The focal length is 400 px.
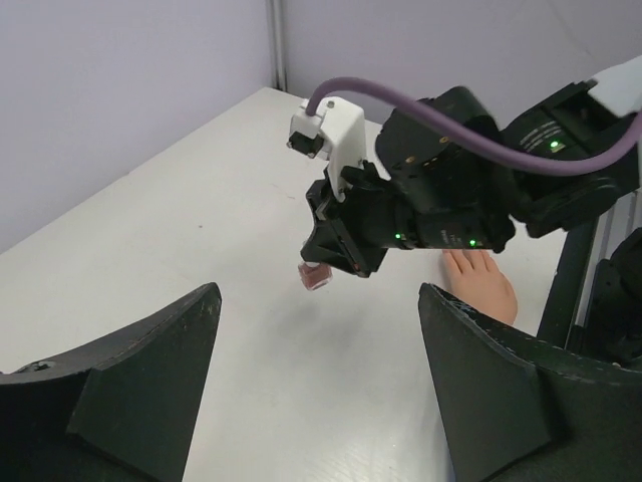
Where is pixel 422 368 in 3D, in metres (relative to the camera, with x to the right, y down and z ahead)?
(0.118, 0.143, 0.466)

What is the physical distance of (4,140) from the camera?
1.701 feet

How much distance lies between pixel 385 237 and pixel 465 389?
220 millimetres

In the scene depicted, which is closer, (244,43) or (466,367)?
(466,367)

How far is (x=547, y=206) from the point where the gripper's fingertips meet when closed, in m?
0.176

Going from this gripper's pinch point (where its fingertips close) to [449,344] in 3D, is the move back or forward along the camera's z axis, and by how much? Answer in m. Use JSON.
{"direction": "back", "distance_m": 0.033}

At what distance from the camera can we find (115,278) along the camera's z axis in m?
0.542

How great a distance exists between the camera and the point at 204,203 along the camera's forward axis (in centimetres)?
65.0

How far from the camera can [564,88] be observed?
9.81 inches

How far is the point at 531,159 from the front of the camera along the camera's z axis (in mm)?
213

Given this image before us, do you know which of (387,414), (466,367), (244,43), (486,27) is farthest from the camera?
(244,43)

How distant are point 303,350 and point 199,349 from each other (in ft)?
1.191

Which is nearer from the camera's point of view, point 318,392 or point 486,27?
point 318,392

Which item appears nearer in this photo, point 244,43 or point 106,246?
point 106,246

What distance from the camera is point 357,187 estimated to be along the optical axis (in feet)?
1.042

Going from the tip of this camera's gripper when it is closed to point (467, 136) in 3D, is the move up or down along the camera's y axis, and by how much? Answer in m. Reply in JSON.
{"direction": "up", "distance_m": 0.077}

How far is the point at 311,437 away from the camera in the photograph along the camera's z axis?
411mm

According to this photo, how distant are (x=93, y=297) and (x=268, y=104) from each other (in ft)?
1.793

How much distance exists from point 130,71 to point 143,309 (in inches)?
15.44

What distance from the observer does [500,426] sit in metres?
0.084

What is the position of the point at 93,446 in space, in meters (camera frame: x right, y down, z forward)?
(-0.041, 0.035, 0.069)

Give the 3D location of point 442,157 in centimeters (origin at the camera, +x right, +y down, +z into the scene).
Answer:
(6.8, -5.1, 22.5)

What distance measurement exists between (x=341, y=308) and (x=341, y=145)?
0.275 meters

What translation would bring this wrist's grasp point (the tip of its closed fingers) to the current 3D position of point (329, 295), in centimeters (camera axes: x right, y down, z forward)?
(1.0, 4.8, 38.2)

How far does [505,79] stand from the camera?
69.0 cm

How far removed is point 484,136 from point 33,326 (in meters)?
0.552

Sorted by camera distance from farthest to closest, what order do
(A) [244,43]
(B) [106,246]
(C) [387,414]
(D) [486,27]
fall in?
(A) [244,43] → (D) [486,27] → (B) [106,246] → (C) [387,414]
